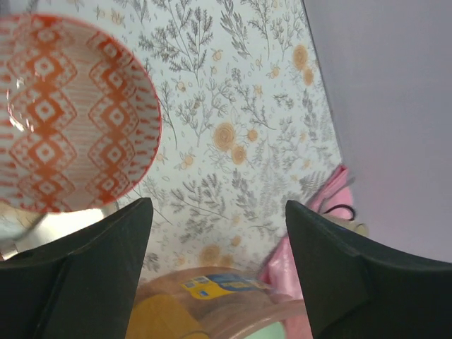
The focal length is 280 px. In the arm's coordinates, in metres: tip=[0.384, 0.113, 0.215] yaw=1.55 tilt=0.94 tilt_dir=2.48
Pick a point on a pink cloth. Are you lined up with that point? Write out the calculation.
Pink cloth: at (280, 275)
Where the gripper would land if lowered straight down: (105, 163)
Gap right in the picture ≈ 0.302 m
Gap up in the picture ≈ -0.238 m
Picture right, in the arm's axes = (cos(yaw), sin(yaw)) = (cos(1.55), sin(1.55)) = (0.021, 1.000)
Picture up, in the arm's axes = (-sin(yaw), cos(yaw)) = (-1.000, 0.021)
Move = gap right × picture right + gap up × picture up = 0.302 × (0.021, 1.000) + (-0.238) × (-1.000, 0.021) = (0.244, 0.297) m
Target = tip + move = (0.384, 0.113) + (0.244, 0.297) = (0.628, 0.410) m
Length of the move = √(0.244² + 0.297²) = 0.384 m
Lined up (within 0.02 m)? 0.384 ≥ 0.02, so no
